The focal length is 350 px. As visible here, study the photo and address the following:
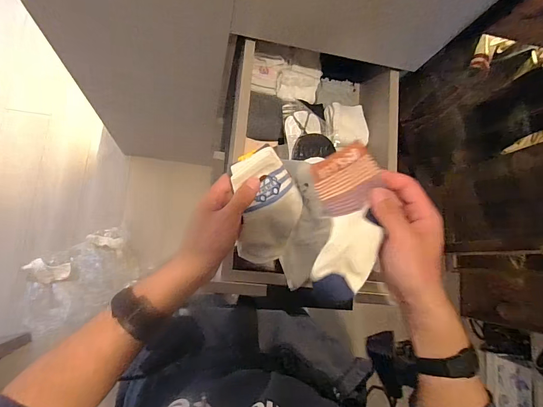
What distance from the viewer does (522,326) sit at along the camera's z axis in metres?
1.353

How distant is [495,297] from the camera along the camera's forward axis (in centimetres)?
147.1

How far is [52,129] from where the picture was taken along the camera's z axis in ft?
4.561

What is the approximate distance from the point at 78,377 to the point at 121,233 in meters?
1.100

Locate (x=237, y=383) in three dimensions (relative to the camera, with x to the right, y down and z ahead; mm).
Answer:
(-37, 194, 372)

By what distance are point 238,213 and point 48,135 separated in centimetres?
135.6

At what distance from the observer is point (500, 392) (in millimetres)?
1431

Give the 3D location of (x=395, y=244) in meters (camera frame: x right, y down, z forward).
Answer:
(0.123, 0.041, 0.348)

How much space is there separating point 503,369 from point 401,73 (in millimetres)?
1335

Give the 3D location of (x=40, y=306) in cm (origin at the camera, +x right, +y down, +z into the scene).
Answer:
(-84.2, 37.4, 124.2)

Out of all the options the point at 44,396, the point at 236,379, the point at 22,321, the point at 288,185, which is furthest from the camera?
the point at 22,321

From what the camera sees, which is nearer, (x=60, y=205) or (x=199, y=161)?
(x=199, y=161)

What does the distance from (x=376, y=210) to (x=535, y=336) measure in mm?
1270

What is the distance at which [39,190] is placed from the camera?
1.372m

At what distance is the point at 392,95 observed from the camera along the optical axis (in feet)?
2.256

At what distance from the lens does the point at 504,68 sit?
35.22 inches

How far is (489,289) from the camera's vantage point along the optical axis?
58.72 inches

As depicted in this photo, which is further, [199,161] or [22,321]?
[22,321]

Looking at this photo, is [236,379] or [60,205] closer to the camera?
[236,379]

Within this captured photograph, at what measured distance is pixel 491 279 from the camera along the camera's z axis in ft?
4.838

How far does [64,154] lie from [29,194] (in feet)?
0.689

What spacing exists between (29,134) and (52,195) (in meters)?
0.261

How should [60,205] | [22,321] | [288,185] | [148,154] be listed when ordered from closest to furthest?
[288,185], [148,154], [22,321], [60,205]
